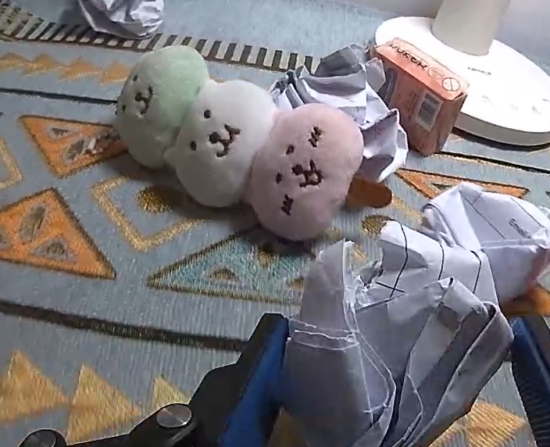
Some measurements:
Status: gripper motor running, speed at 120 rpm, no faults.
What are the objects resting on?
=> A patterned woven cloth
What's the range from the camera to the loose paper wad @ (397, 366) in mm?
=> 90 millimeters
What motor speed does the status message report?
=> The status message reports a motor speed of 120 rpm.
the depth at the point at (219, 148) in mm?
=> 182 millimeters
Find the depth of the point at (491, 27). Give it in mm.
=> 309 millimeters
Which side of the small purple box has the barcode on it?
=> The small box with the barcode is orange-red, not purple.
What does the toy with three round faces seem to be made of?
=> Soft plush fabric
